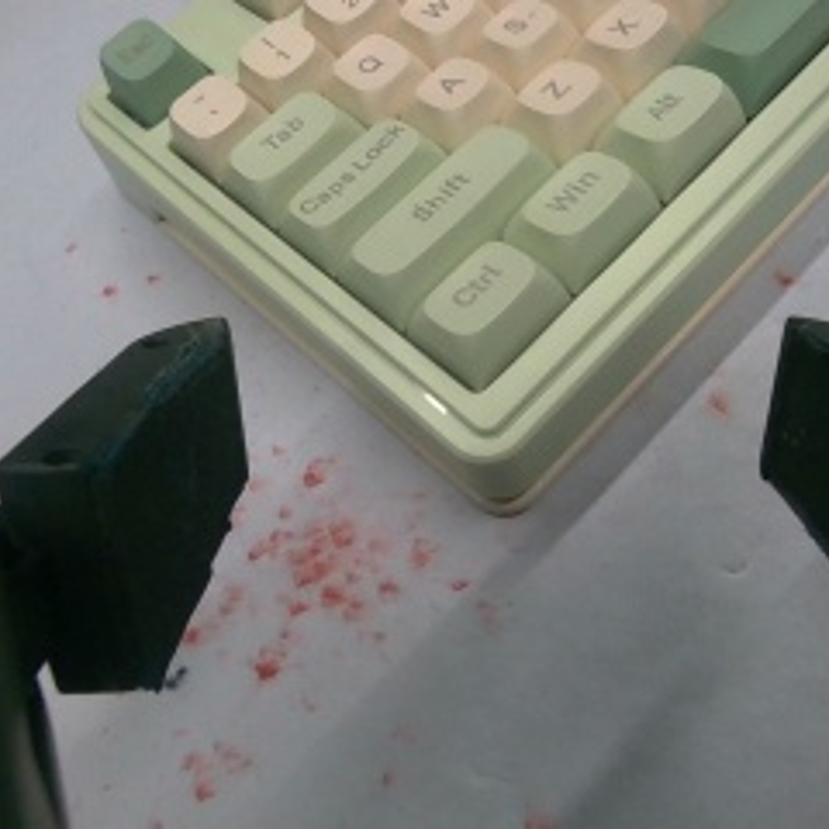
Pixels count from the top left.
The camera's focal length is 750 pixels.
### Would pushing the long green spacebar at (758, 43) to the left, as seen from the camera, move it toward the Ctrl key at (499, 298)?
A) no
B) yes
B) yes

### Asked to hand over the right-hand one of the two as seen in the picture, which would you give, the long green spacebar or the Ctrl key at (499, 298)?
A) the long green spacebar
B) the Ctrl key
A) the long green spacebar

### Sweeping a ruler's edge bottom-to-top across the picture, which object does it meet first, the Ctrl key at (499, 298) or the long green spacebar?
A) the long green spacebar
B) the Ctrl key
B) the Ctrl key

